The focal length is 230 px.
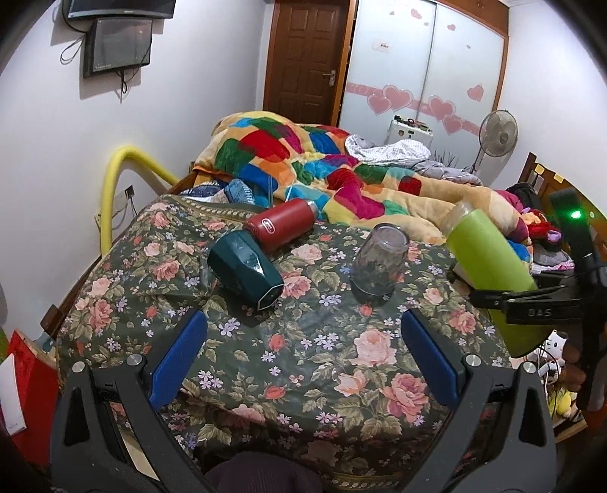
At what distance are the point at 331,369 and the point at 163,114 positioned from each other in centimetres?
157.9

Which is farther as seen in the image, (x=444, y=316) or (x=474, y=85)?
(x=474, y=85)

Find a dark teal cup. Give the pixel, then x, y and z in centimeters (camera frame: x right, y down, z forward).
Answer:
(247, 270), at (-6.4, 2.9, 25.9)

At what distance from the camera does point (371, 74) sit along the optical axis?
5.230ft

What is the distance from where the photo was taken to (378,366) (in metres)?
0.24

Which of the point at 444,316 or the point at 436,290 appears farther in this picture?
the point at 436,290

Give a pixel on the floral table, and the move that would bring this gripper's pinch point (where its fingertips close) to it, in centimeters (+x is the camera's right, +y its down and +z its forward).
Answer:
(303,341), offset (0.0, 7.9, 12.9)

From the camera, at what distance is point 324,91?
2.25 m

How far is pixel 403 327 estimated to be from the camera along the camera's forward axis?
0.10 meters

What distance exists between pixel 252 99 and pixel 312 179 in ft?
7.39

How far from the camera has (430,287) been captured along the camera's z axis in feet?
1.09

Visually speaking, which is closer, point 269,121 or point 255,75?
point 269,121

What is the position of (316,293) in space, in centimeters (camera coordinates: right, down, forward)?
(1.8, 6.7, 31.3)

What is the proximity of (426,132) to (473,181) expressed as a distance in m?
1.04

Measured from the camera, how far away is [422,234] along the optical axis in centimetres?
59.2

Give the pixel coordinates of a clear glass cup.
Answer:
[379, 262]

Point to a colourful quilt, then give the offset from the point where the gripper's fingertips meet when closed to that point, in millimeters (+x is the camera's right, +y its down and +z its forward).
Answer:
(322, 167), offset (68, -321, 704)

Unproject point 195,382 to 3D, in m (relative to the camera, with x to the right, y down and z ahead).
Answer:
(-0.119, 0.151, 0.203)

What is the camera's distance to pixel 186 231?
469mm

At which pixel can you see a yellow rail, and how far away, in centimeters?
(114, 178), 84.6 centimeters

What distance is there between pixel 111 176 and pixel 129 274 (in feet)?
2.91

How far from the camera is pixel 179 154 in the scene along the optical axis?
1420mm

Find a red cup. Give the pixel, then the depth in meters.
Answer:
[280, 225], 0.340 meters
